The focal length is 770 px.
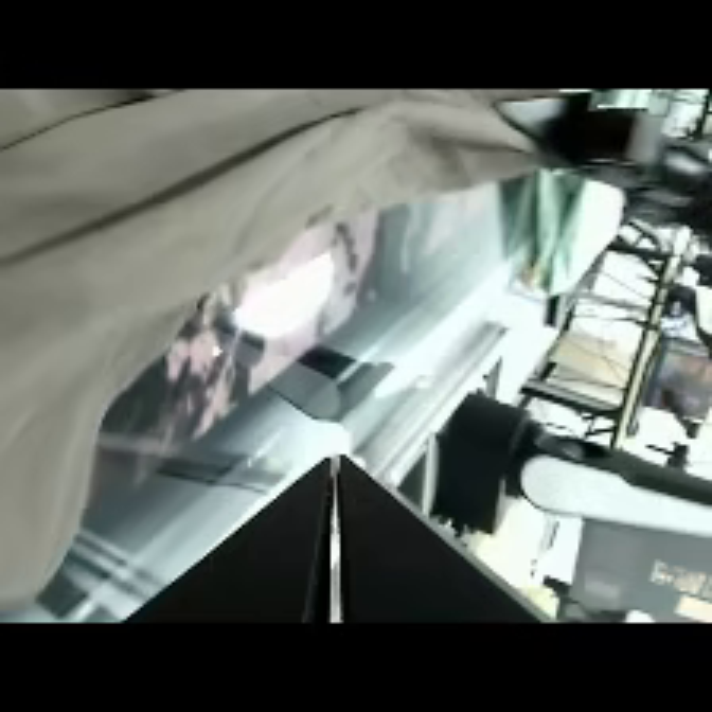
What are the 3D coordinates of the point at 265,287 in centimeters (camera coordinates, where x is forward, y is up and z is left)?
(44.4, 4.7, 3.9)

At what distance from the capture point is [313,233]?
0.471 m

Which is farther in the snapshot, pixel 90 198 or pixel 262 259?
pixel 262 259

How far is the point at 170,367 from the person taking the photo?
0.389 meters

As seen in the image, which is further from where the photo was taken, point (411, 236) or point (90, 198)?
point (411, 236)

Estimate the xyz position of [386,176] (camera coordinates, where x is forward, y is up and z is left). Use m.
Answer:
(0.494, 0.124, -0.035)

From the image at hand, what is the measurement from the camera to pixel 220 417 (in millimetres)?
448

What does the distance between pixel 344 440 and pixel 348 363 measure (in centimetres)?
6.8

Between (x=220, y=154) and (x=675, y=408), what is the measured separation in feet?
9.726

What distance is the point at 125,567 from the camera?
1.344 ft

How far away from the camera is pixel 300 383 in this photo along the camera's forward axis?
1.721 feet

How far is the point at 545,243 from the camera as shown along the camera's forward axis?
0.943m

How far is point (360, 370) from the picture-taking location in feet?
2.004

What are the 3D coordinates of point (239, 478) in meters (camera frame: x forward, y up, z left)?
(0.490, -0.071, 0.059)

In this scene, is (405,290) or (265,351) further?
(405,290)

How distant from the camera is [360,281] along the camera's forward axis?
22.10 inches

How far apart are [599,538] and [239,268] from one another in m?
1.446

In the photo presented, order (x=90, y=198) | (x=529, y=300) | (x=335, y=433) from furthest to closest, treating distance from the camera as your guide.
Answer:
1. (x=529, y=300)
2. (x=335, y=433)
3. (x=90, y=198)

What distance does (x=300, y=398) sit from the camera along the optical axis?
53.2 cm

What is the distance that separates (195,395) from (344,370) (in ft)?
0.612

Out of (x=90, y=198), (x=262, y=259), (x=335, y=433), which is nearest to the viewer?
(x=90, y=198)

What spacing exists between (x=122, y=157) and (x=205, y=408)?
166mm

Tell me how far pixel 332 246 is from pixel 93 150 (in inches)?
8.97
